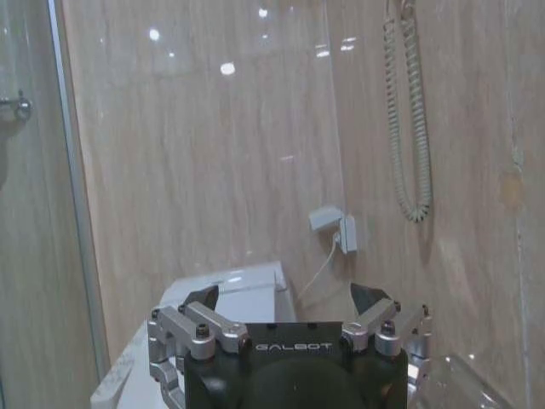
In camera coordinates, point (251, 202) has a depth of 1031 millimetres.
The picture puts point (297, 63) at a depth of 997 millimetres.
A string stretched from point (297, 63) to point (131, 234) would measure 783 millimetres.
